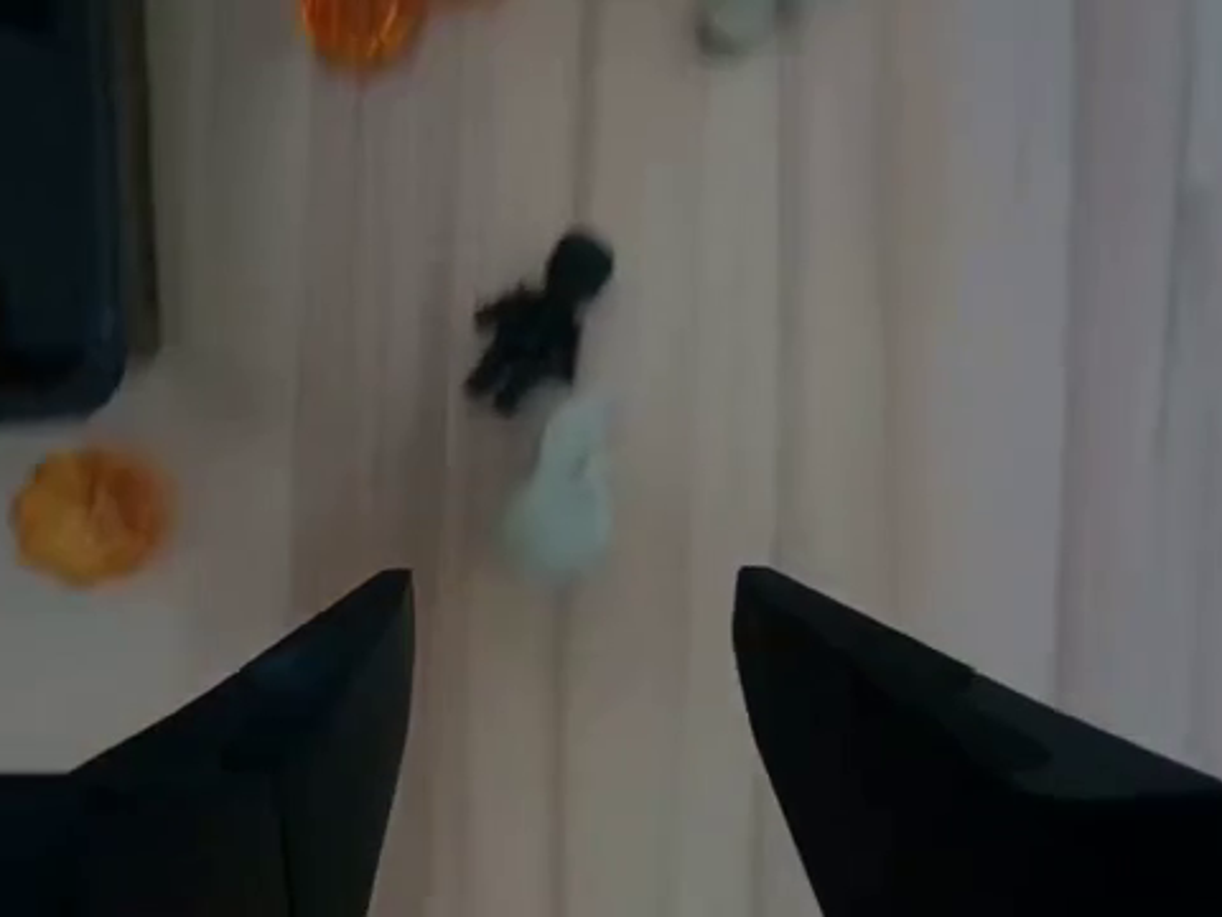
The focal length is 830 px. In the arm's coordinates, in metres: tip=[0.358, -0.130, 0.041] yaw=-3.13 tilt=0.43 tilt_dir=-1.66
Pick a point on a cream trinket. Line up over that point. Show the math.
Cream trinket: pixel (558, 500)
Spot straight below the gripper: (534, 581)
Offset right in the picture ≈ 0.004 m
Offset up in the picture ≈ 0.015 m
Picture right, in the arm's axes = (cos(yaw), sin(yaw)) = (cos(-3.13), sin(-3.13)) = (-1.000, -0.012)
Picture up, in the arm's axes = (-sin(yaw), cos(yaw)) = (0.012, -1.000)
Move = offset right · picture right + offset up · picture up = 0.004 · (-1.000, -0.012) + 0.015 · (0.012, -1.000) = (-0.004, -0.015) m
Goal = tip + move = (0.358, -0.130) + (-0.004, -0.015) = (0.354, -0.145) m
Distance to move = √((-0.004)² + (-0.015)²) = 0.016 m
Lined up to begin with (within 0.02 m)? 0.016 < 0.02, so yes
